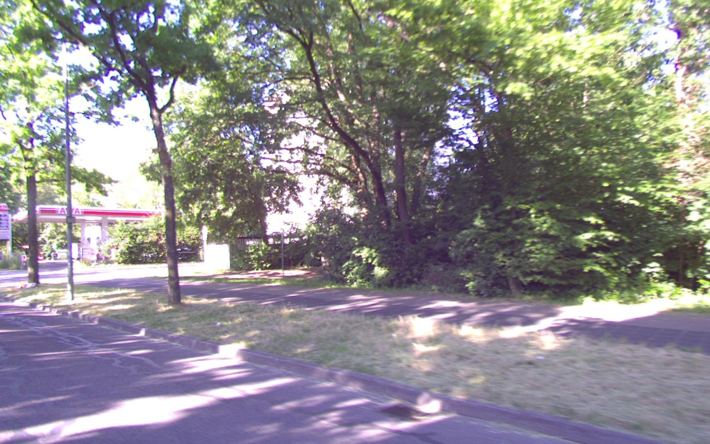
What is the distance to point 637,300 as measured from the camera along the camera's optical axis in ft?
35.6

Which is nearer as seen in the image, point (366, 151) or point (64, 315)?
point (64, 315)

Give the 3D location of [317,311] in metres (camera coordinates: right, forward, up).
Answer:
(-0.77, 9.88, -1.83)

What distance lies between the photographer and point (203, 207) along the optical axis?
25.9 m

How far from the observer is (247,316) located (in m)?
9.77

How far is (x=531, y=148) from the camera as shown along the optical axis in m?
11.6

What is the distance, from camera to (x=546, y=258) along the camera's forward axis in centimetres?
1090

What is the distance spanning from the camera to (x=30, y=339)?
8.41 m

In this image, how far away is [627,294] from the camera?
438 inches

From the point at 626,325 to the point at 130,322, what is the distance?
375 inches

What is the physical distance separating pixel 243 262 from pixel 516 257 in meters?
18.2

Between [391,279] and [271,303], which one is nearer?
[271,303]

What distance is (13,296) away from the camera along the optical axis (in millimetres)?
16439

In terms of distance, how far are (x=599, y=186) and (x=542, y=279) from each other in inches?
101

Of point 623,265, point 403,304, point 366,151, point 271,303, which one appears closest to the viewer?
point 403,304

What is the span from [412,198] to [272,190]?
54.0 ft

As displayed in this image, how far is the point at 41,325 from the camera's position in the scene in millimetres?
10432

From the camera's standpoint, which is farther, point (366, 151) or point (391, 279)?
point (366, 151)

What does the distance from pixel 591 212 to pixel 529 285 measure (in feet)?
8.04

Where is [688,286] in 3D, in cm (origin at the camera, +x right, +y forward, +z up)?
(919, 1274, -172)

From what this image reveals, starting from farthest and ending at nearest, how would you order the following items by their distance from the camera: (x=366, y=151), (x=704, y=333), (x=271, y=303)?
(x=366, y=151), (x=271, y=303), (x=704, y=333)

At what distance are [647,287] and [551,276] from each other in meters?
2.26

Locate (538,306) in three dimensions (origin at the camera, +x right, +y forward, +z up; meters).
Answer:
(3.85, 9.72, -1.71)
